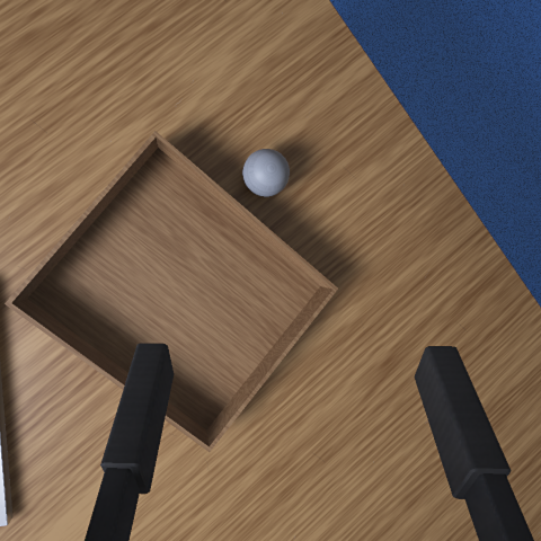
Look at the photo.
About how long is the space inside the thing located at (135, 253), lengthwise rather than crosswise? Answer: 185 mm
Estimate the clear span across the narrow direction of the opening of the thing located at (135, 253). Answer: 162 mm
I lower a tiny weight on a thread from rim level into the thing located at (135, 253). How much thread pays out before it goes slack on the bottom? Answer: 32 mm
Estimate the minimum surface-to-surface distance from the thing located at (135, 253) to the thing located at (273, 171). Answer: 18 mm
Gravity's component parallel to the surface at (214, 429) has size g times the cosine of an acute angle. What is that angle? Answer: 2°
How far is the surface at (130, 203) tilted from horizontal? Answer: 0°
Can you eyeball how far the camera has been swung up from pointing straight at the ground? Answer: 12°
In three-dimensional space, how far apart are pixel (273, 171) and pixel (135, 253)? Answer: 132 mm
